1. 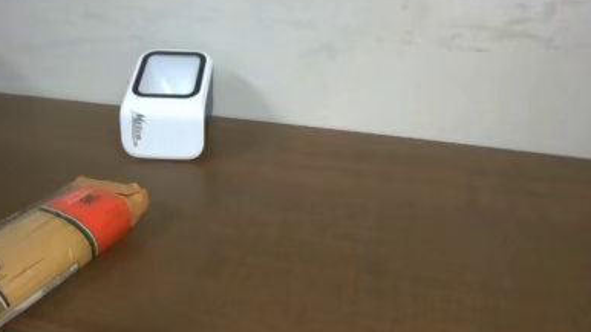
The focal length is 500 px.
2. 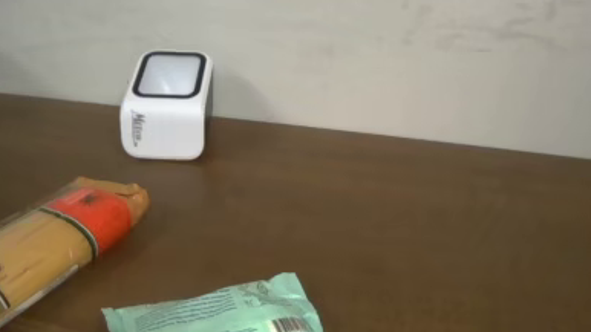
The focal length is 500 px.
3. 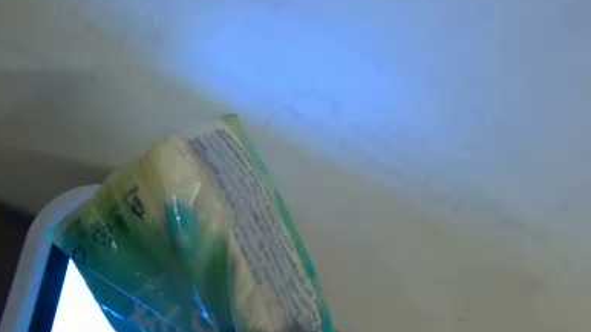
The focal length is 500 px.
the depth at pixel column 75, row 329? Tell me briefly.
Somewhere near 5.8 inches.
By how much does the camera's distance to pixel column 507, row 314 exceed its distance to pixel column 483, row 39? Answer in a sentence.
The gap is 4.1 inches.
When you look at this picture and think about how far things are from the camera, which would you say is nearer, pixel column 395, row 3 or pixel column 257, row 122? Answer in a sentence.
That would be pixel column 395, row 3.
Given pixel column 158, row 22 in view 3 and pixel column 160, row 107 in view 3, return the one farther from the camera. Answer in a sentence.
Pixel column 160, row 107 in view 3 sits farther back.
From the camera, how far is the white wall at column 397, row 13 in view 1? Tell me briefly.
22.3 inches or so.
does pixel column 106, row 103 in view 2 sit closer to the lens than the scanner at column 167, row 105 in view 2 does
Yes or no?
no
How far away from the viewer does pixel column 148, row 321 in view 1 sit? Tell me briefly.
Estimated at 13.0 inches.
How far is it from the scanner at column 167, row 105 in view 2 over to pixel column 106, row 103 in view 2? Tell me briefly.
About 8.1 inches.
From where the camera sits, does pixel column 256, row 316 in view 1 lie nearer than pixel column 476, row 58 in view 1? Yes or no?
yes
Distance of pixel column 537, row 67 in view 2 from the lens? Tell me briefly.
Depth: 22.3 inches.
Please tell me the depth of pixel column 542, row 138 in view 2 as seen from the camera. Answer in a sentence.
I'd estimate 23.7 inches.
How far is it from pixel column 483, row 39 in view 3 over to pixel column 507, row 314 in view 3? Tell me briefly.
Somewhere around 6.6 inches.
